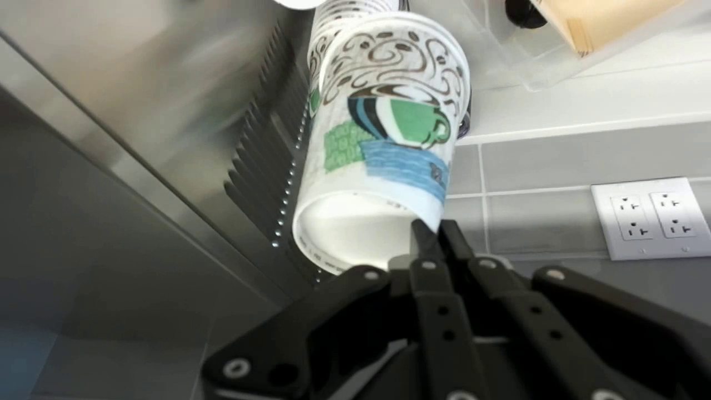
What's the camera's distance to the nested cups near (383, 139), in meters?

0.166

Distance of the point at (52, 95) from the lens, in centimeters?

18.0

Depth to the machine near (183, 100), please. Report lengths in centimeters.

25.9

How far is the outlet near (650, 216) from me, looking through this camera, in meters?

0.522

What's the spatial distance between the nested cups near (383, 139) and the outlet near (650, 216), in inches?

20.1

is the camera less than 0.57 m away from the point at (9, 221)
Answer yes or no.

yes

